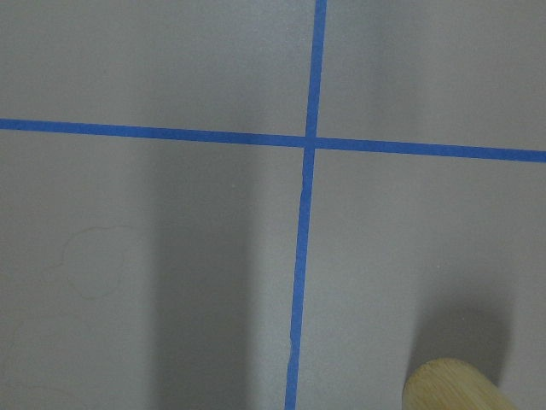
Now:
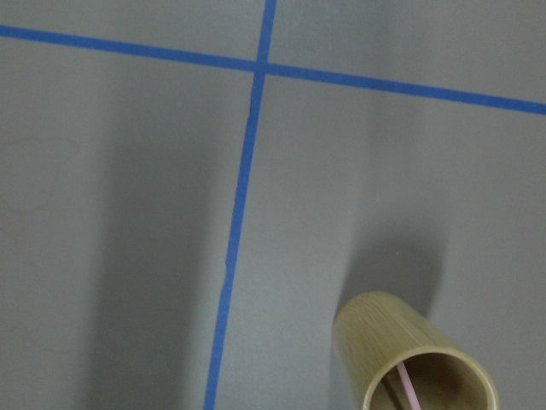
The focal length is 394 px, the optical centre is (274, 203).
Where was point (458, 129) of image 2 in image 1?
[516, 187]
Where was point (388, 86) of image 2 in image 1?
[440, 150]
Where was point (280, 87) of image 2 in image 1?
[330, 160]
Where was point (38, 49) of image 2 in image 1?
[97, 143]
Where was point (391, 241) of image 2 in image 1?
[456, 305]
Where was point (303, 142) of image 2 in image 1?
[358, 212]
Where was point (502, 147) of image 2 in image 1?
out of view
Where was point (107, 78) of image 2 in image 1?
[163, 165]
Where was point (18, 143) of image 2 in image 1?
[83, 234]
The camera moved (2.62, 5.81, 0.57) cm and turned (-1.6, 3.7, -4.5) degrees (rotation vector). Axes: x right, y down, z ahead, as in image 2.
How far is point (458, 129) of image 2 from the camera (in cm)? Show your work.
Match in image 1: (516, 187)
Lens distortion: small
With the camera's turn undone = (516, 187) rotated by (1.6, -3.7, 4.5) degrees = (483, 194)
Disparity in y = 194 - 129 = 65 px
Pixels from centre = 194 - 203 = -9 px
Depth = (focal length * move down - pixels from centre * move ahead) / disparity = (394 * 5.81 - (-9) * 0.57) / 65 = (2289.14 - (-5.13)) / 65 = 2294.27 / 65 = 35.3 cm
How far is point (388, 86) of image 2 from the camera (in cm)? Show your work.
Match in image 1: (440, 150)
Lens distortion: small
With the camera's turn undone = (440, 150) rotated by (1.6, -3.7, 4.5) degrees = (415, 152)
Disparity in y = 152 - 86 = 66 px
Pixels from centre = 152 - 203 = -51 px
Depth = (focal length * move down - pixels from centre * move ahead) / disparity = (394 * 5.81 - (-51) * 0.57) / 66 = (2289.14 - (-29.07)) / 66 = 2318.21 / 66 = 35.1 cm
